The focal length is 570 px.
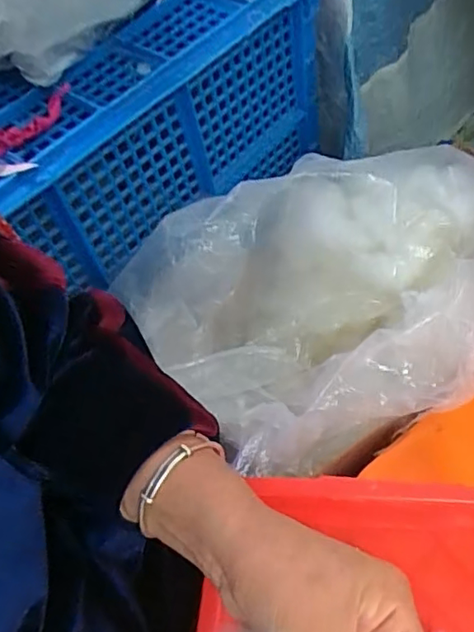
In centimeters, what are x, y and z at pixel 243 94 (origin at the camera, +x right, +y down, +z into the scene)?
(1.4, -23.9, 67.9)

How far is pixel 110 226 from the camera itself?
0.620 m

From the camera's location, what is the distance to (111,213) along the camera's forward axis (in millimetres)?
614

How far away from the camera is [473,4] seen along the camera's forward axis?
1.020 m

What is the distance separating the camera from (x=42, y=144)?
0.561m

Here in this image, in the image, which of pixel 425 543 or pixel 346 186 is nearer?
pixel 425 543

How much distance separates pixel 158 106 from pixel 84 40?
0.256 ft

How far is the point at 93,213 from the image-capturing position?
1.963 ft

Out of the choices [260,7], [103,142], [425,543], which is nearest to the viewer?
[425,543]

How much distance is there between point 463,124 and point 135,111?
3.006ft

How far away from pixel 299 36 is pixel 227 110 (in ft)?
0.432

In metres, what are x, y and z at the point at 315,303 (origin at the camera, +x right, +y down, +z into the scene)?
(0.100, -0.011, 0.701)

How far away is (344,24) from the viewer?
73.0 centimetres

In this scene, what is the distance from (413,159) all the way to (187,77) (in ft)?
0.917

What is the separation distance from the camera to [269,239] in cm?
72.5

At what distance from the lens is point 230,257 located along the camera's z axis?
0.597m

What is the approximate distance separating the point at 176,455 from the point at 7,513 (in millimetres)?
91

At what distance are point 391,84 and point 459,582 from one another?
725 millimetres

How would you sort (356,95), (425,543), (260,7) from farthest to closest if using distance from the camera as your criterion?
1. (356,95)
2. (260,7)
3. (425,543)

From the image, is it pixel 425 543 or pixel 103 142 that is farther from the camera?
pixel 103 142

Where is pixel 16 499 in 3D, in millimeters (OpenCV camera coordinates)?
(-117, 102, 318)

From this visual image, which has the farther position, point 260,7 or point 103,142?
point 260,7

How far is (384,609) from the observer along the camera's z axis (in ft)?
0.776
